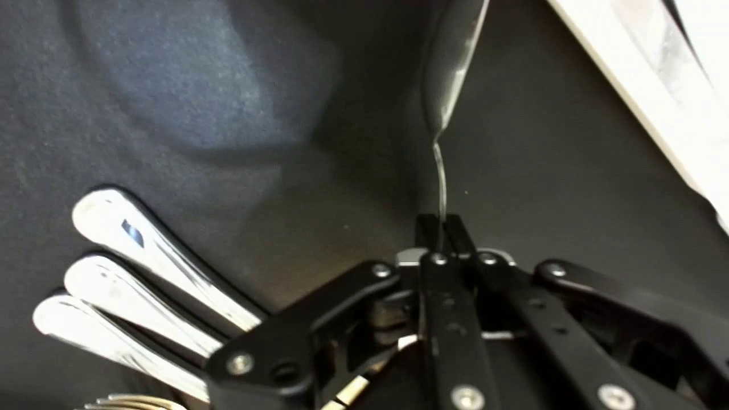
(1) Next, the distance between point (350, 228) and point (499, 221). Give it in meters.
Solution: about 0.070 m
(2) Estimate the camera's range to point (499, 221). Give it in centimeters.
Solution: about 19.4 cm
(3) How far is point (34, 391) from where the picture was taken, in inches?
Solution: about 7.7 in
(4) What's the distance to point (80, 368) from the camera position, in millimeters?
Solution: about 194 mm
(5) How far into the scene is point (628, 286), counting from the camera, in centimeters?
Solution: about 11.3 cm
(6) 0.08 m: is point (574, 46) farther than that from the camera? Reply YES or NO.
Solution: YES
